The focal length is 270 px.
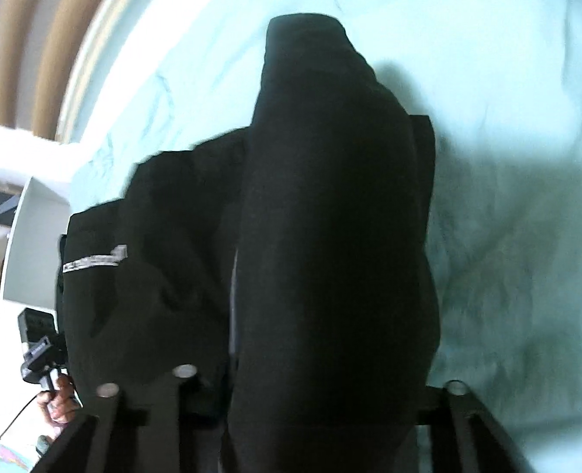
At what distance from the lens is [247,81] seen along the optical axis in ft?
0.801

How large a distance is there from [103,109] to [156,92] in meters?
0.338

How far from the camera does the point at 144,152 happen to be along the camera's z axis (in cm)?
46.6

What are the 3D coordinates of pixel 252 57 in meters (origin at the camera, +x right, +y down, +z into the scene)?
(-0.040, -0.202, 0.248)

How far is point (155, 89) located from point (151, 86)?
3.9 centimetres

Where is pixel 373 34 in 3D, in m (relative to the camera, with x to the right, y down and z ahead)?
(0.060, -0.144, 0.142)

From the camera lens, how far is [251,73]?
0.789ft

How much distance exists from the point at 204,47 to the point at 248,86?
0.200 meters

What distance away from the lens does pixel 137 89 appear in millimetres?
569

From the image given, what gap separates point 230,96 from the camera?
0.862 ft

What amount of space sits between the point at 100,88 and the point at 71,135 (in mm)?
230

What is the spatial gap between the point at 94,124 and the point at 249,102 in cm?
77.2

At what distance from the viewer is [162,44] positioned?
45.8cm

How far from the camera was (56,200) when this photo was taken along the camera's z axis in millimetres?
940

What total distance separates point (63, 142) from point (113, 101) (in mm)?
281

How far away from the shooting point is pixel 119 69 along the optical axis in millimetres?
492

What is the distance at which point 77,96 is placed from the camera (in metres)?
0.490

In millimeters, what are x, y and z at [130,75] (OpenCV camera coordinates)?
(-419, -442, 520)
